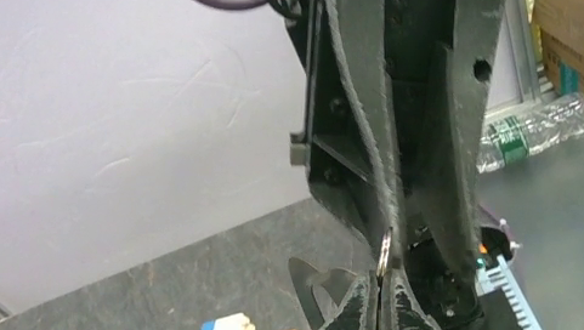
Would you say pixel [453, 58] sits under 0.5 metres away from the camera?
A. No B. Yes

B

Would you say pixel [434, 159] sits under 0.4 metres away from the camera?
A. Yes B. No

A

Would you say pixel [234, 113] sits under 0.5 metres away from the camera?
A. Yes B. No

B

Would you say pixel [315, 124] sits under 0.11 metres away from the camera?
A. Yes B. No

B

Would you say pixel [122, 249] sits under 2.1 metres away from the camera?
A. Yes B. No

A

